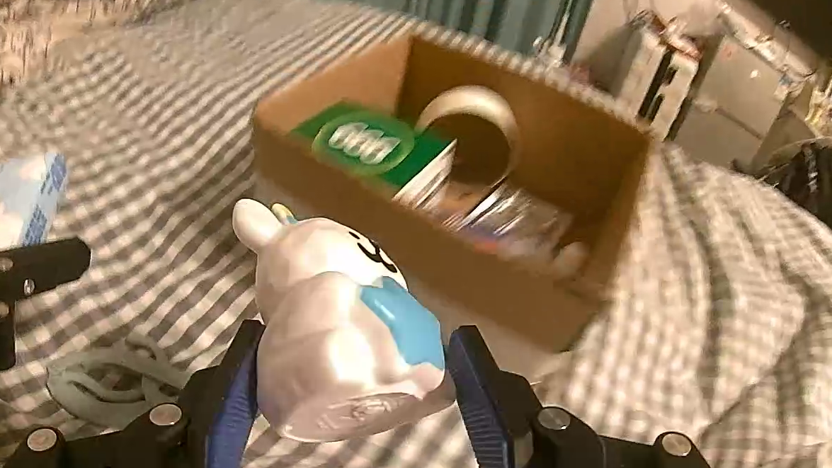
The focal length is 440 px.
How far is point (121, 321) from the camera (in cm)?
25.5
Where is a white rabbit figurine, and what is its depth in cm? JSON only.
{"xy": [346, 332], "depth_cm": 9.0}
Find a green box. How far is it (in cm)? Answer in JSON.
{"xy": [367, 148], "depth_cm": 27.1}
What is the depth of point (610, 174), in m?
0.305
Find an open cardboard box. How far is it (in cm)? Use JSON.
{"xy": [502, 289], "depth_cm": 19.3}
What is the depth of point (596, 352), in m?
0.263
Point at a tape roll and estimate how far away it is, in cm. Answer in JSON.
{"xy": [474, 130], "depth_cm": 34.5}
